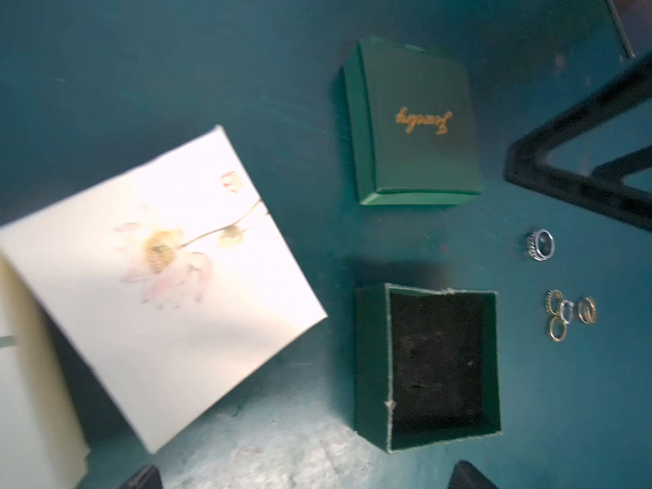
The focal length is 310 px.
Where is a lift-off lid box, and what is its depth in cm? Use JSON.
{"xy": [372, 368], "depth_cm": 16.8}
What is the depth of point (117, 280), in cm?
11.2
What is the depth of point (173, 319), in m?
0.118
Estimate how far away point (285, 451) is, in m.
0.165
